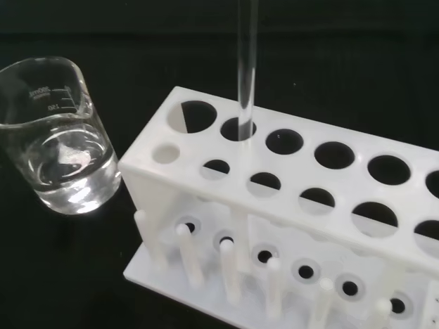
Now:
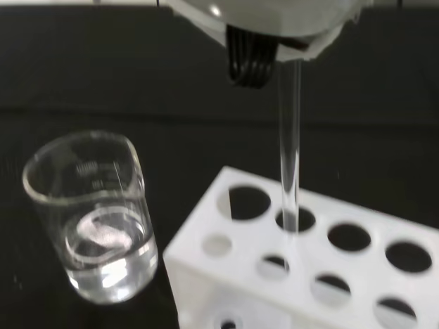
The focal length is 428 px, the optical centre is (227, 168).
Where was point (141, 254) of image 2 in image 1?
[103, 170]
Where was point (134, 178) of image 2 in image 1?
[81, 99]
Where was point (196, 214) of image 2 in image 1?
[146, 130]
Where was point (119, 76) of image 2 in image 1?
out of view
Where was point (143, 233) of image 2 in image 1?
[103, 151]
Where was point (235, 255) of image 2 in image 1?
[182, 164]
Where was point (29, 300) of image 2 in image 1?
[5, 219]
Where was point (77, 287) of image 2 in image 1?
[46, 202]
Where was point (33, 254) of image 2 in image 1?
[2, 178]
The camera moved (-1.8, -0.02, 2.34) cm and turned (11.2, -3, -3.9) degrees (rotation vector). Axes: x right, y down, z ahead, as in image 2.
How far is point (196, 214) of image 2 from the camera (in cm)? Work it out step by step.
Match in image 1: (146, 130)
Lens distortion: small
With the camera's turn undone = (146, 130) rotated by (-11.2, 3, 3.9) degrees = (169, 209)
Parallax in x = 169 - 196 = -27 px
Pixels from centre = 169 - 227 = -58 px
Depth = (focal length · move right - pixels from centre · move ahead) / parallax = (428 · (-1.8) - (-58) · 2.34) / (-27) = (-770.4 - (-135.72)) / (-27) = -634.68 / (-27) = 23.5 cm
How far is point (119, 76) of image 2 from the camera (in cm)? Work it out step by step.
Match in image 1: out of view, so can't triangulate
Depth ≈ 54.9 cm
